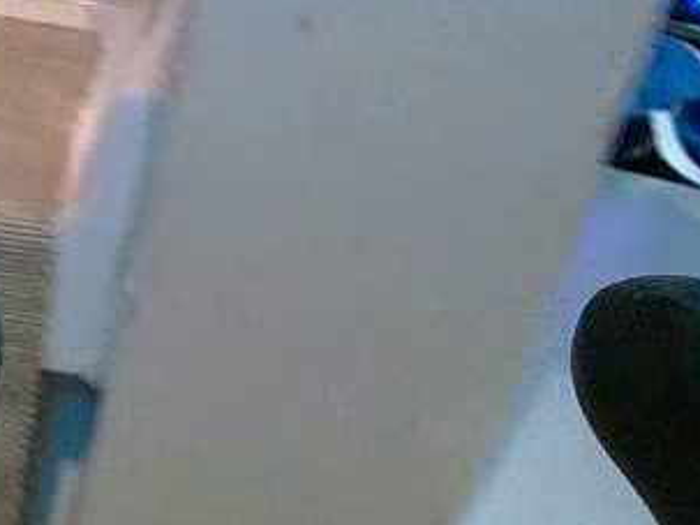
If I'm looking through this camera, how far away is the spot at pixel (292, 345) (cm)?
Answer:
21.5 cm.
Am I right that the spot at pixel (315, 82) is closer to the camera than the spot at pixel (61, 516), or not? Return a boolean.
Answer:
True
Determine whether the spot at pixel (391, 486) or the spot at pixel (352, 135) is closer to the camera.
Answer:
The spot at pixel (352, 135).
Depth to the spot at pixel (75, 449), please. In cm, please.
Answer:
22.2 cm.
What's the range from the camera to the spot at pixel (49, 119) (cm)?
Answer:
26.3 cm.
How long would a straight line from the spot at pixel (315, 82) to the spot at pixel (352, 135) be (cm)?
Answer:
1.4 cm.
Between the spot at pixel (292, 345) and the spot at pixel (49, 119), how far is it (cm)?
Answer:
10.7 cm.
